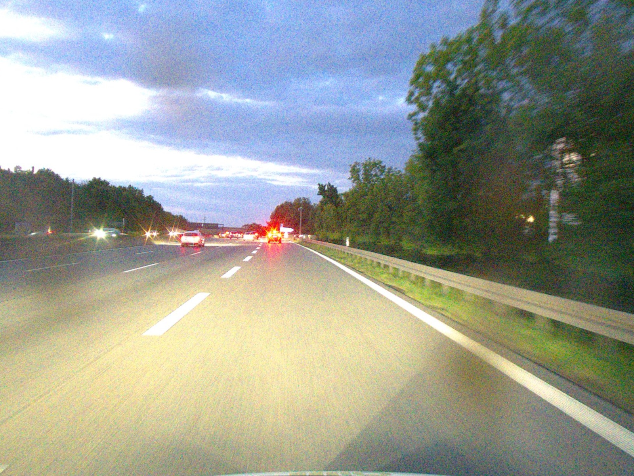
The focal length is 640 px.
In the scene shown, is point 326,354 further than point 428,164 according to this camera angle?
No

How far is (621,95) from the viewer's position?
13.9 metres

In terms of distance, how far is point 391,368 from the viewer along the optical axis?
291 inches

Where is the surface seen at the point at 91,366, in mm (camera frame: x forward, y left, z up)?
(7232, 2561, -1387)

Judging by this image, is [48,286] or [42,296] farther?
[48,286]

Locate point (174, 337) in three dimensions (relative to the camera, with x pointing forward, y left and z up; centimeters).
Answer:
(929, 208, -138)

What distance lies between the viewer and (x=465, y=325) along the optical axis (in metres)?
10.8

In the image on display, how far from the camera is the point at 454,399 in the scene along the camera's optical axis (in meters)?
6.08

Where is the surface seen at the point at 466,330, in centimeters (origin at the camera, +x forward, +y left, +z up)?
(1018, -237, -140)

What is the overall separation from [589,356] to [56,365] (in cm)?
622

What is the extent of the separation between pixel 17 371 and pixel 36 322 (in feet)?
13.3

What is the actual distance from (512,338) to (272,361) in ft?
12.5

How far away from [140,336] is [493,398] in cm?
531

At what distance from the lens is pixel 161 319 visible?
11.1m

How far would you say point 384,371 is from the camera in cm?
720

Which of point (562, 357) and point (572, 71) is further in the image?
point (572, 71)

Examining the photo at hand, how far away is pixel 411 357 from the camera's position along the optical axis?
8.05 m

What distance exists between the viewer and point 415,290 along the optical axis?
17.1 meters

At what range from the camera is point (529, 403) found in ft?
19.4

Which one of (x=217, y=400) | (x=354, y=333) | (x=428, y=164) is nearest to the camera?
(x=217, y=400)

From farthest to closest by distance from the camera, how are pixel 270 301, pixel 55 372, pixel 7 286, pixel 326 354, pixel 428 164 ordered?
pixel 428 164, pixel 7 286, pixel 270 301, pixel 326 354, pixel 55 372

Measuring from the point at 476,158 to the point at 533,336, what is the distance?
14.7 metres

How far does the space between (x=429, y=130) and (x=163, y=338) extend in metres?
18.5
